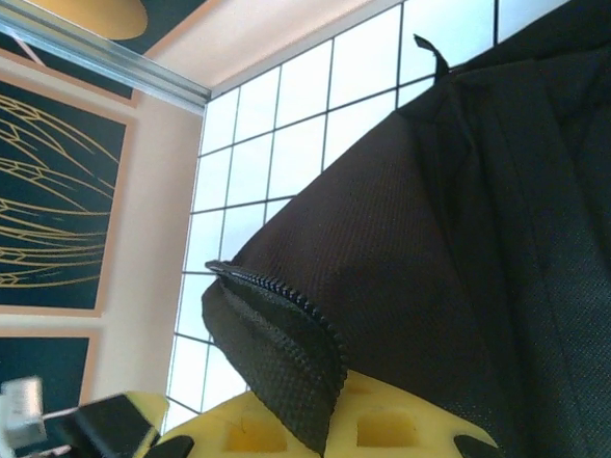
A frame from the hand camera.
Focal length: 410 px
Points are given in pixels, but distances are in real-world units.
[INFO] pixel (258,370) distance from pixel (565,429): 237 mm
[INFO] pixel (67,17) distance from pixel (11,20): 68 mm
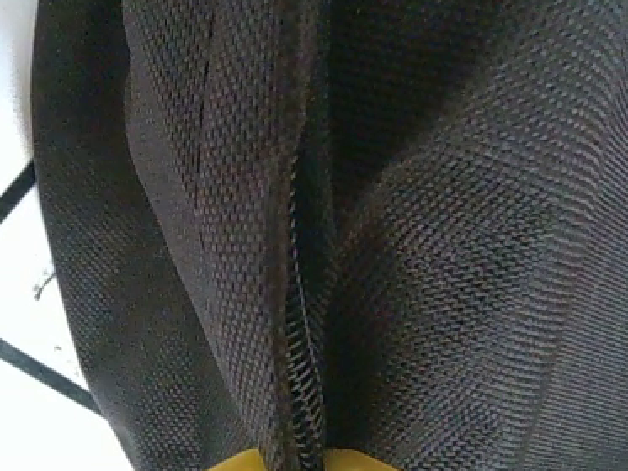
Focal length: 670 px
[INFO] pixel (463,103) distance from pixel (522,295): 36 mm
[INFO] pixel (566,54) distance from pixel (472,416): 61 mm
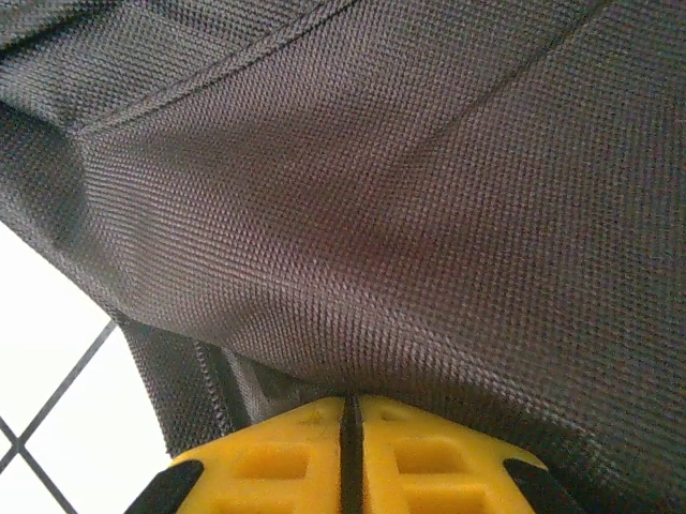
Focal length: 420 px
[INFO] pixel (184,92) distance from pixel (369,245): 58 mm
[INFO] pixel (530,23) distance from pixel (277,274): 72 mm
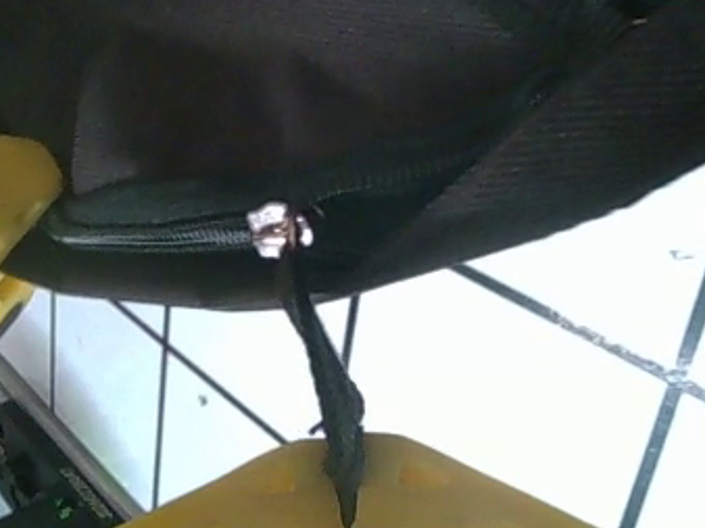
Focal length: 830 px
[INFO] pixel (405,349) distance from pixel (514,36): 135 mm
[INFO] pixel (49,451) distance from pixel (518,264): 335 mm
